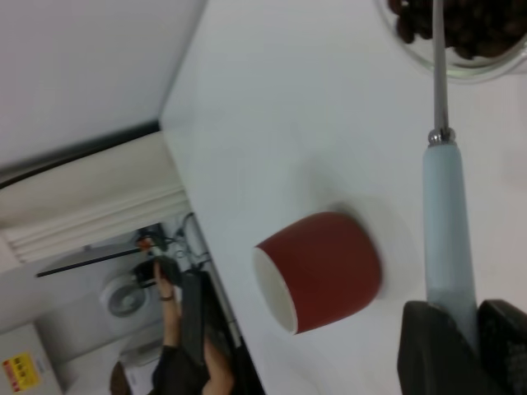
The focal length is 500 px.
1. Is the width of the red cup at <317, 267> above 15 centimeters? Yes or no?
no
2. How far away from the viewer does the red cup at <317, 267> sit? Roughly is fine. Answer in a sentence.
The red cup at <317, 267> has a depth from the camera of 39 centimeters.
